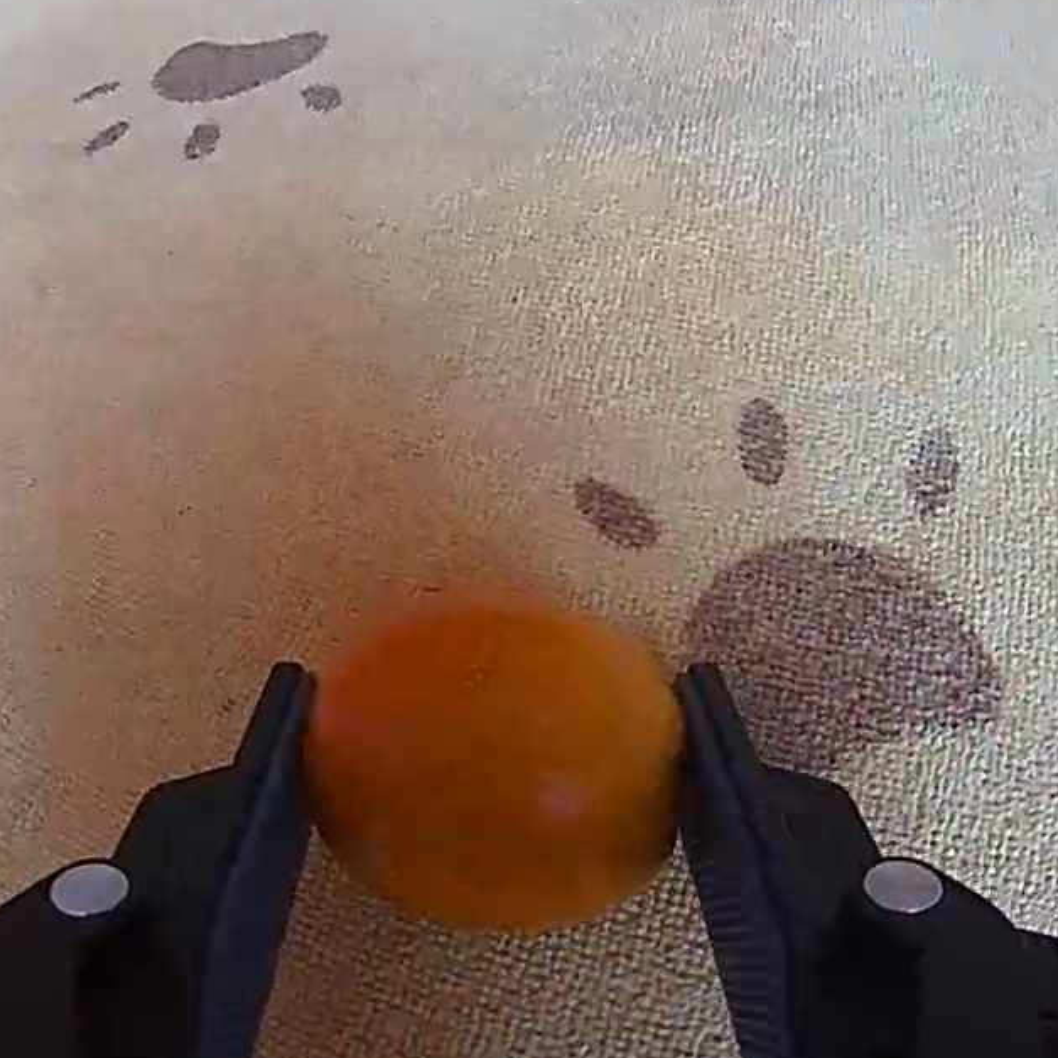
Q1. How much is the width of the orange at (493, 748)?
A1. roughly 3.8 cm

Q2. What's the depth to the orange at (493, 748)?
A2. roughly 9.8 cm

